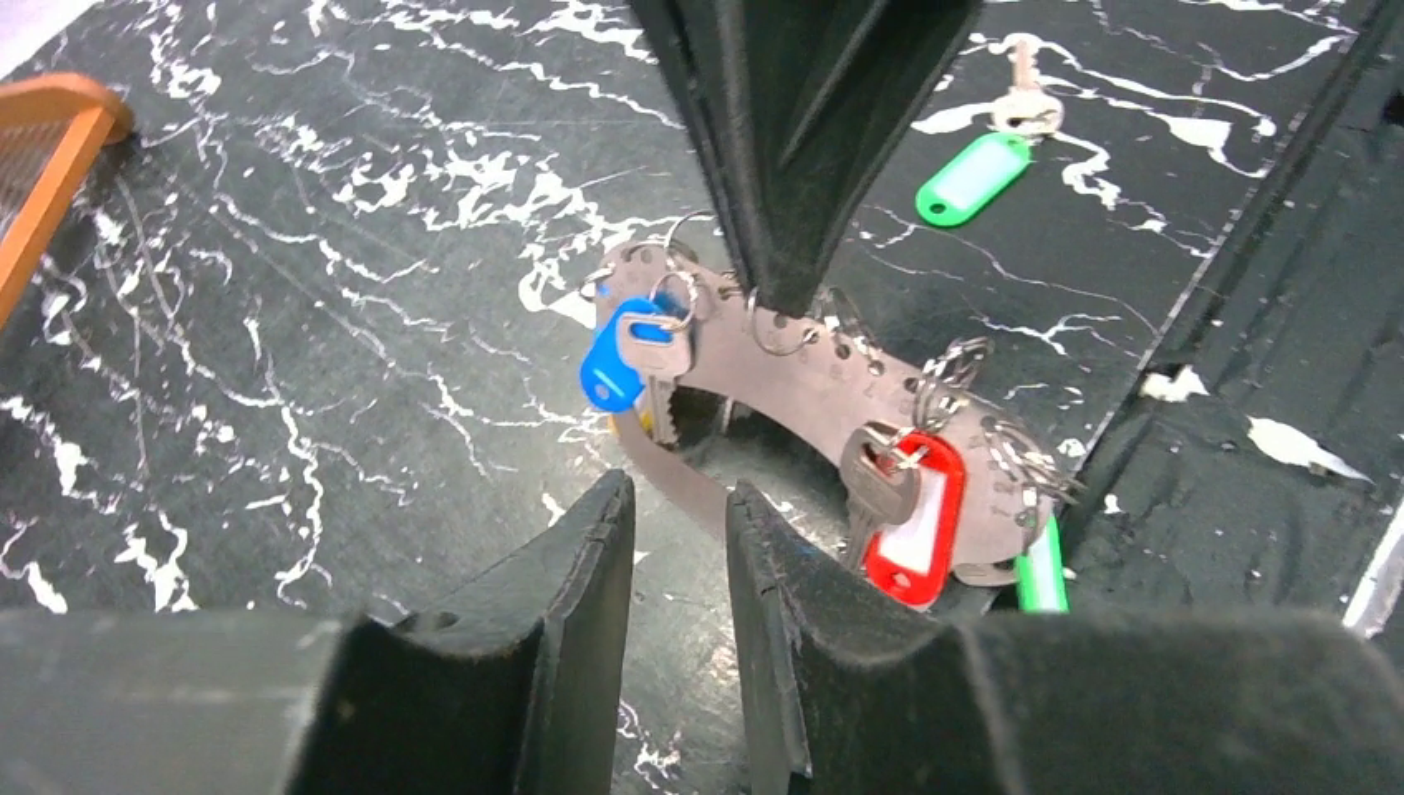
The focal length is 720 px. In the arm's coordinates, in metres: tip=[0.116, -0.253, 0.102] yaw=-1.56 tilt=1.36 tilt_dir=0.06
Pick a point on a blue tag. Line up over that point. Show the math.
Blue tag: pixel (611, 385)
Spot straight below the gripper: (744, 587)
Error right in the picture ≈ -0.036 m
Error up in the picture ≈ 0.060 m
Picture right, in the arm's axes = (cos(yaw), sin(yaw)) = (cos(-1.56), sin(-1.56)) = (0.011, -1.000)
Picture up, in the arm's axes = (-sin(yaw), cos(yaw)) = (1.000, 0.011)
Move = error right × picture right + error up × picture up = -0.036 × (0.011, -1.000) + 0.060 × (1.000, 0.011) = (0.060, 0.037) m
Goal = tip + move = (0.116, -0.253) + (0.060, 0.037) = (0.176, -0.216) m
Distance to move = √(0.060² + 0.037²) = 0.070 m
Lined up before the move (within 0.02 m)? 0.070 ≥ 0.02, so no
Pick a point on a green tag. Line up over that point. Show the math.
Green tag: pixel (977, 174)
Spot straight below the gripper: (744, 587)
Error right in the picture ≈ 0.095 m
Error up in the picture ≈ 0.147 m
Picture right, in the arm's axes = (cos(yaw), sin(yaw)) = (cos(-1.56), sin(-1.56)) = (0.011, -1.000)
Picture up, in the arm's axes = (-sin(yaw), cos(yaw)) = (1.000, 0.011)
Move = error right × picture right + error up × picture up = 0.095 × (0.011, -1.000) + 0.147 × (1.000, 0.011) = (0.148, -0.093) m
Goal = tip + move = (0.116, -0.253) + (0.148, -0.093) = (0.264, -0.346) m
Distance to move = √(0.148² + (-0.093)²) = 0.175 m
Lined up before the move (within 0.02 m)? 0.175 ≥ 0.02, so no
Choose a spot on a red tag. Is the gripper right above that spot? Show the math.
Red tag: pixel (909, 550)
Spot straight below the gripper: (744, 587)
Error right in the picture ≈ 0.049 m
Error up in the picture ≈ -0.002 m
Picture right, in the arm's axes = (cos(yaw), sin(yaw)) = (cos(-1.56), sin(-1.56)) = (0.011, -1.000)
Picture up, in the arm's axes = (-sin(yaw), cos(yaw)) = (1.000, 0.011)
Move = error right × picture right + error up × picture up = 0.049 × (0.011, -1.000) + (-0.002) × (1.000, 0.011) = (-0.001, -0.049) m
Goal = tip + move = (0.116, -0.253) + (-0.001, -0.049) = (0.115, -0.302) m
Distance to move = √((-0.001)² + (-0.049)²) = 0.049 m
Lined up (within 0.02 m)? 0.049 ≥ 0.02, so no
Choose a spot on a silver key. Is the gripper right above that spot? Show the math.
Silver key: pixel (884, 489)
Spot straight below the gripper: (744, 587)
Error right in the picture ≈ 0.044 m
Error up in the picture ≈ 0.011 m
Picture right, in the arm's axes = (cos(yaw), sin(yaw)) = (cos(-1.56), sin(-1.56)) = (0.011, -1.000)
Picture up, in the arm's axes = (-sin(yaw), cos(yaw)) = (1.000, 0.011)
Move = error right × picture right + error up × picture up = 0.044 × (0.011, -1.000) + 0.011 × (1.000, 0.011) = (0.011, -0.044) m
Goal = tip + move = (0.116, -0.253) + (0.011, -0.044) = (0.127, -0.297) m
Distance to move = √(0.011² + (-0.044)²) = 0.045 m
Lined up (within 0.02 m)? 0.045 ≥ 0.02, so no
